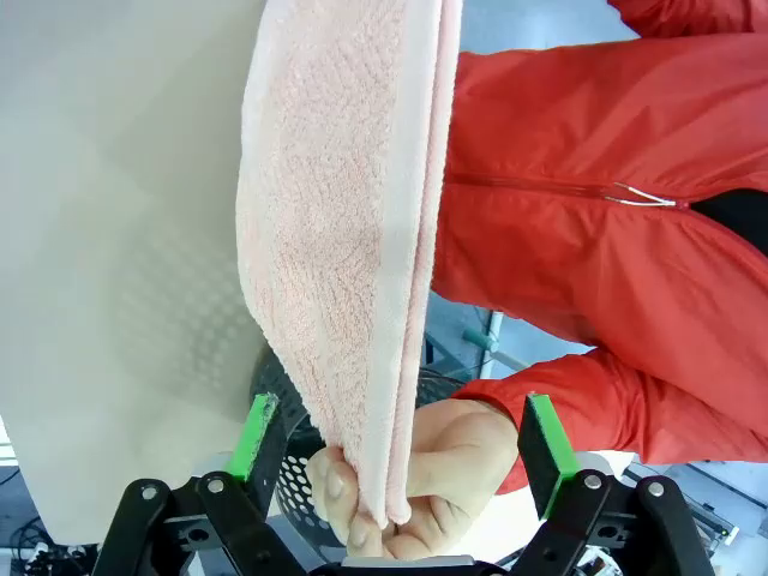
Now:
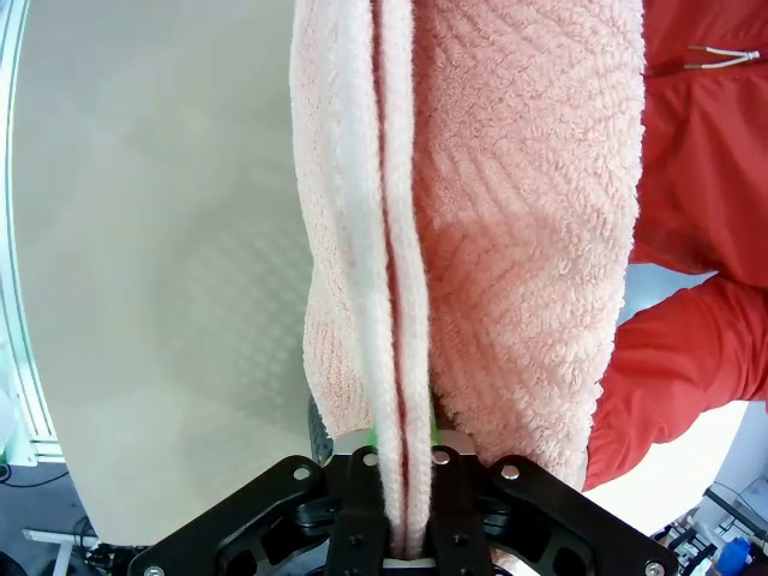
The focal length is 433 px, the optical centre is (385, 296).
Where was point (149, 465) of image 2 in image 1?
[99, 458]
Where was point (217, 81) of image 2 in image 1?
[172, 83]
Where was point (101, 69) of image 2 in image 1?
[62, 66]
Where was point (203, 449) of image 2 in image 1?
[151, 439]
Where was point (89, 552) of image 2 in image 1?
[28, 565]
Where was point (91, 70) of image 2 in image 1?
[53, 66]
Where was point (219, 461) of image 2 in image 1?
[166, 451]
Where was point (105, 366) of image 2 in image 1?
[56, 360]
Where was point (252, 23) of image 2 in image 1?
[207, 30]
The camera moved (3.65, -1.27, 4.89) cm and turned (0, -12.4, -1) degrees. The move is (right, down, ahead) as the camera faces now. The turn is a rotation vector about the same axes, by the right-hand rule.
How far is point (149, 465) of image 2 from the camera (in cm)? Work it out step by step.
In image 1: (99, 458)
Lens distortion: too large to triangulate
Depth ≈ 50.5 cm
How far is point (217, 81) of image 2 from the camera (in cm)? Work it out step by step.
In image 1: (172, 83)
Lens distortion: too large to triangulate
Depth ≈ 40.7 cm
